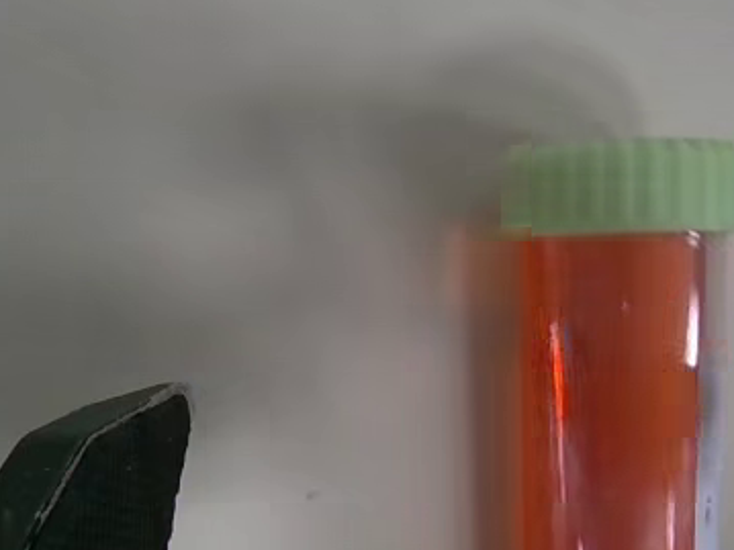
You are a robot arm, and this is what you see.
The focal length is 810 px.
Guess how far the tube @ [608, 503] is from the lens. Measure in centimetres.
It's 10.8 centimetres away.
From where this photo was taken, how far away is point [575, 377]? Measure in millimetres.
I'd estimate 109 millimetres.
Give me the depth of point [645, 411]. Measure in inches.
Roughly 4.2 inches.
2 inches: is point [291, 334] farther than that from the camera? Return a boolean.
true
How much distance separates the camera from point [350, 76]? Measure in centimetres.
The camera is 12.1 centimetres from point [350, 76].
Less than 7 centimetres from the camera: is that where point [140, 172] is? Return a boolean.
false
